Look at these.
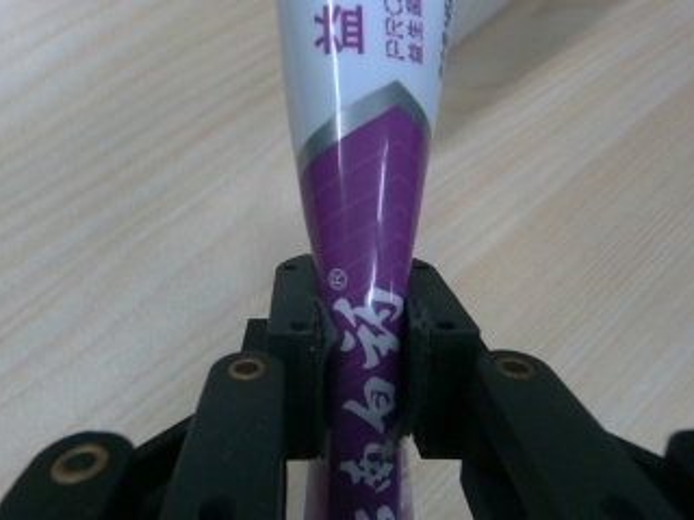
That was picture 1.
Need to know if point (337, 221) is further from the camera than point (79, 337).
No.
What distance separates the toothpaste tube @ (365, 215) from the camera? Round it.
8 cm.
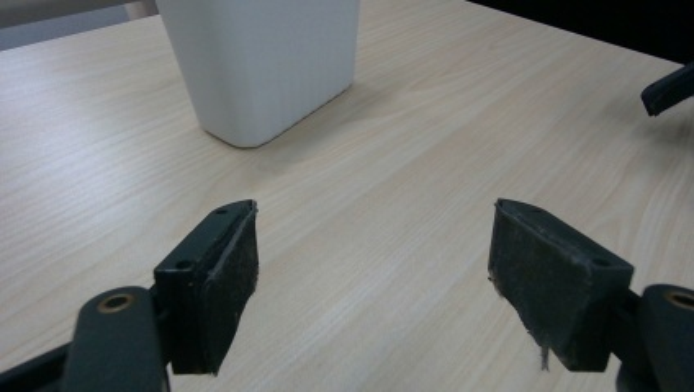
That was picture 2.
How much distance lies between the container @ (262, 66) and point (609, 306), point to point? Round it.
22 cm.
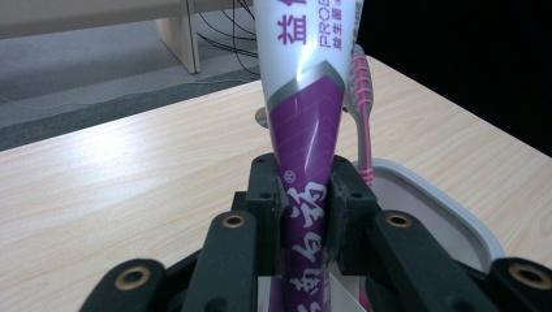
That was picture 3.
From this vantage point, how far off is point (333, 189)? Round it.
8 cm.
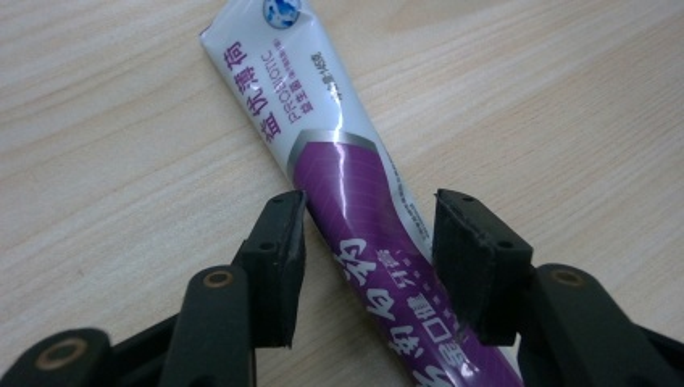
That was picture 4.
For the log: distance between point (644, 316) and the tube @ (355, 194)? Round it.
13 cm.
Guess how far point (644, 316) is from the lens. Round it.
13 cm.
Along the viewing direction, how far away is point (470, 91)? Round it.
14 cm.
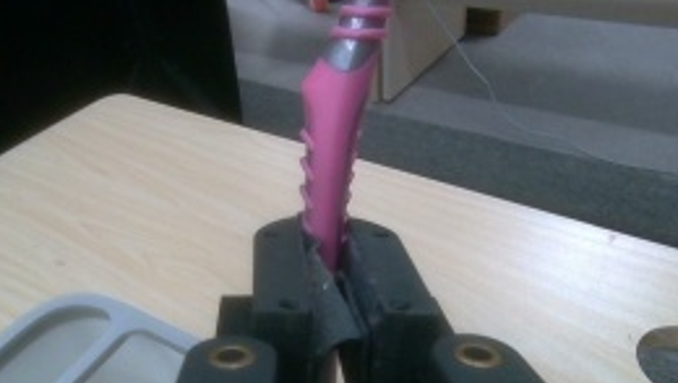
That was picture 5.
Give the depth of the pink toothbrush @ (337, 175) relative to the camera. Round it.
9 cm.
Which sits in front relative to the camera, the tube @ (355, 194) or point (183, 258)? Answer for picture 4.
The tube @ (355, 194).
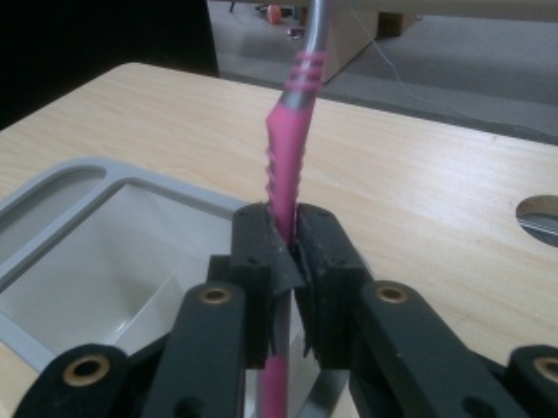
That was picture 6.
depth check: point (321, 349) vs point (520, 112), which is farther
Point (520, 112).
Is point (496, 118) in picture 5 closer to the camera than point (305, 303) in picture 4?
No.
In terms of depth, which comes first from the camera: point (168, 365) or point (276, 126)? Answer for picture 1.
Point (168, 365).
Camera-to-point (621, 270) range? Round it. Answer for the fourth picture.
14 cm.
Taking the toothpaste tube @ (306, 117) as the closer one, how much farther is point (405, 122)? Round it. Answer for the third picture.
29 cm.
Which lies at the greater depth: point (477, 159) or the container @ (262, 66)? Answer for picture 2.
Point (477, 159).
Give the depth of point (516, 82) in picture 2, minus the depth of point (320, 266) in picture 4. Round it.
24 cm.
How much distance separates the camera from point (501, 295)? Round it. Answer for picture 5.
34 cm.
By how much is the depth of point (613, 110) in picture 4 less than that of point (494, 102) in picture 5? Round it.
164 cm.
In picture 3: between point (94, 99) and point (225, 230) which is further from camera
Point (94, 99).
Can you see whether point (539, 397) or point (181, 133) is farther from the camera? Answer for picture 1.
Point (181, 133).
